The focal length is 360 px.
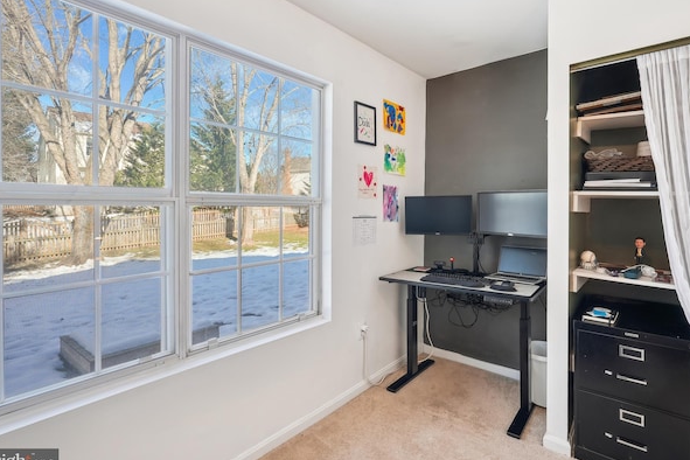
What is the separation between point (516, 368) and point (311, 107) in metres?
2.63

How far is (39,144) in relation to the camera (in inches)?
56.9

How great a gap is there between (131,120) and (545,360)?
2.90 m

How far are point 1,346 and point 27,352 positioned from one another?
0.28ft

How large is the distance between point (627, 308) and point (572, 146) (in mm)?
1080

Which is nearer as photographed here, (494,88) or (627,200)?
(627,200)

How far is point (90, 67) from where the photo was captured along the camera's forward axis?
5.08 feet

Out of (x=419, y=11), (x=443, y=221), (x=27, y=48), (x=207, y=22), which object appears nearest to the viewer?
(x=27, y=48)

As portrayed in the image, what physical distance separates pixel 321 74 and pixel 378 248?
4.54 ft

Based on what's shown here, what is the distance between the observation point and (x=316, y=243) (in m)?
2.50

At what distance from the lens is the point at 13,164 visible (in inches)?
54.3

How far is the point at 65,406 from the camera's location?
1432 millimetres

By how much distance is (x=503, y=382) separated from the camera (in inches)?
115

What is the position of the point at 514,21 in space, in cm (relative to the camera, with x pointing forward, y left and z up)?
(235, -113, 138)

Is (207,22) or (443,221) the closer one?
(207,22)

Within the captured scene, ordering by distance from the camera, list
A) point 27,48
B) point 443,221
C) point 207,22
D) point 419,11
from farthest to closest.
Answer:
point 443,221, point 419,11, point 207,22, point 27,48

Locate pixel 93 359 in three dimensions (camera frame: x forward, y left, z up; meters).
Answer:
(1.58, 1.08, -0.56)

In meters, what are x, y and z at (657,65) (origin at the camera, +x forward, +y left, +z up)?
(1.77, -1.57, 0.83)

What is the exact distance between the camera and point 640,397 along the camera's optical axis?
1.84m

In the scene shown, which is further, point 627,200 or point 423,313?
point 423,313

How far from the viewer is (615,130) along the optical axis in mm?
2371

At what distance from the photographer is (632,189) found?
1944mm

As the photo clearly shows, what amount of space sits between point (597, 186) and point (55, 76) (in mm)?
2722
